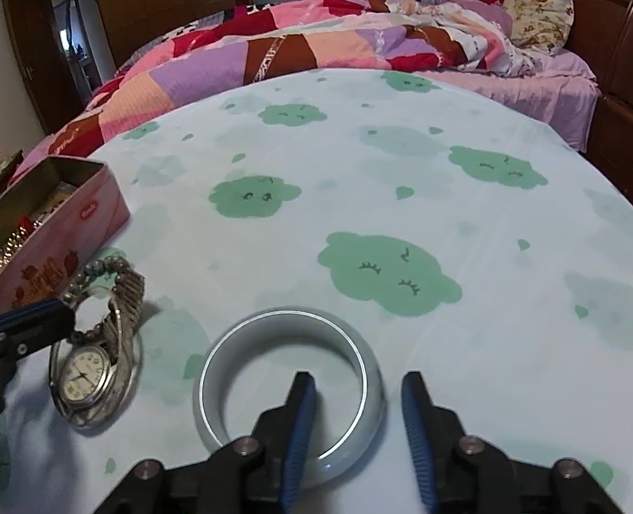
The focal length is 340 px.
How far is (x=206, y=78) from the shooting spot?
0.70 metres

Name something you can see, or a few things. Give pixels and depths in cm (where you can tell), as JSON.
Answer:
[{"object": "watch", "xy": [83, 368], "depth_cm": 13.3}, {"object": "round table", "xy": [473, 198], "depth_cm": 18.4}, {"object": "pale jade bangle", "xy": [215, 357]}]

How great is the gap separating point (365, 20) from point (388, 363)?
1.14 m

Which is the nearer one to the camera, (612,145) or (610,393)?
(610,393)

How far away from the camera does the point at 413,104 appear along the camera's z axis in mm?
277

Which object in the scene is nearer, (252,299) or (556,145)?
(252,299)

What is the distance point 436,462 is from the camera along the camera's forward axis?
0.07 metres

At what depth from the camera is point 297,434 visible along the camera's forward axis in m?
0.08

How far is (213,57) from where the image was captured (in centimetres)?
71.9

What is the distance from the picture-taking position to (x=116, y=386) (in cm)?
13.1

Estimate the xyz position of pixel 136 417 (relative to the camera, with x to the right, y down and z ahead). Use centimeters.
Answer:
(-8.3, 6.8, 12.2)

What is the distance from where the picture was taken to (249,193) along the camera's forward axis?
0.22 meters

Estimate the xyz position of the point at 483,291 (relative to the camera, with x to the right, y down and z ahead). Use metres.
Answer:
(0.076, 0.015, 0.140)

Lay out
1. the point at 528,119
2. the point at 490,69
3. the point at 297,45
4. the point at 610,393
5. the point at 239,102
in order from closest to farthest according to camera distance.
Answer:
the point at 610,393
the point at 528,119
the point at 239,102
the point at 297,45
the point at 490,69

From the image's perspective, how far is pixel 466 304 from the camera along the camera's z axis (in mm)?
137

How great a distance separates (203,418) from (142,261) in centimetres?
12.0

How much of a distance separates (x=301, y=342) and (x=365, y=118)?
20.8 centimetres

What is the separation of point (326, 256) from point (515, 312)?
95mm
